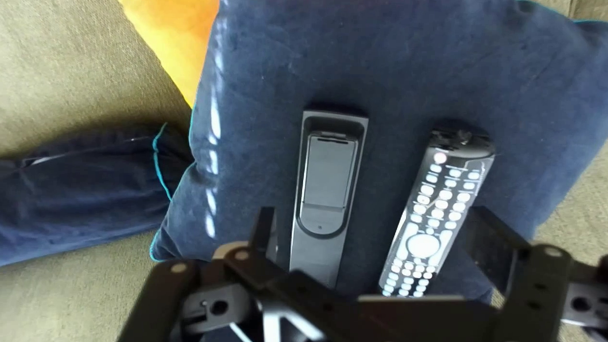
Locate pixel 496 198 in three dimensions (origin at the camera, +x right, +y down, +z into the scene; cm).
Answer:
(17.3, 2.5, 31.6)

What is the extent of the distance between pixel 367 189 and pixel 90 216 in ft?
1.450

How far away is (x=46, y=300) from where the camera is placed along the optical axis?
569mm

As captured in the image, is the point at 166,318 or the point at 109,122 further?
the point at 109,122

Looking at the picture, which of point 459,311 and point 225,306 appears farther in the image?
point 225,306

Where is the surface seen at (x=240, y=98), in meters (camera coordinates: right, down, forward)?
(-0.051, -0.059, 0.287)

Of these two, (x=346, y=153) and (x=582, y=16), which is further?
(x=582, y=16)

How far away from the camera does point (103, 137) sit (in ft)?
1.745

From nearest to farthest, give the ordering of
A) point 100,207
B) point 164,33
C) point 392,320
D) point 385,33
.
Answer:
point 392,320 < point 385,33 < point 164,33 < point 100,207

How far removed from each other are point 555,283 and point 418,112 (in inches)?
7.73

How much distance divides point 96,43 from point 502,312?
58.9 cm

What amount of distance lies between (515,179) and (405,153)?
0.111 metres

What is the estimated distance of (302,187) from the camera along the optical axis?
0.935 feet

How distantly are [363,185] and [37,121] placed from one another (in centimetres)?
54.0

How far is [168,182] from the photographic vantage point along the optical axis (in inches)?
20.85

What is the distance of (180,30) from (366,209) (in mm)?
256

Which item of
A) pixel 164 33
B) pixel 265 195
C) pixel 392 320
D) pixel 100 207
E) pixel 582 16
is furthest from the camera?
pixel 582 16

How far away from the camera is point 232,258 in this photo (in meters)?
0.112

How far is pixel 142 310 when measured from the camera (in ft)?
0.293

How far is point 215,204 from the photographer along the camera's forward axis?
0.335m

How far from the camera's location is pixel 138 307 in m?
0.091

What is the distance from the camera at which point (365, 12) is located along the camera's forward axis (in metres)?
0.253

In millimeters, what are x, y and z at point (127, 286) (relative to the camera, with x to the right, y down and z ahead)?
(-276, 180, 552)
